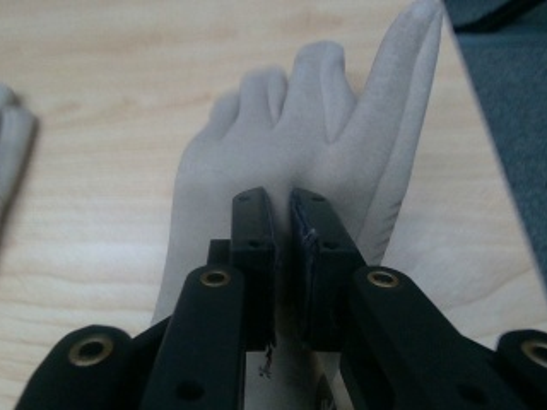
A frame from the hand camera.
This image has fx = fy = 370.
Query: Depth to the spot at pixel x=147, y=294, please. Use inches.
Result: 6.1 inches
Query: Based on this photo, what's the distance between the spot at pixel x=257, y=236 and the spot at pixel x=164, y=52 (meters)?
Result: 0.204 meters
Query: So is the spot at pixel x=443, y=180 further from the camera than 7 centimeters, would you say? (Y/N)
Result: Y
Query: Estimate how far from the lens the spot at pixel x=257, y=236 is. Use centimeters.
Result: 8.3 centimeters
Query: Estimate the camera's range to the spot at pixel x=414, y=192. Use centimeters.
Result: 17.2 centimeters
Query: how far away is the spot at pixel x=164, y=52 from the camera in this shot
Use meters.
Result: 0.241 meters
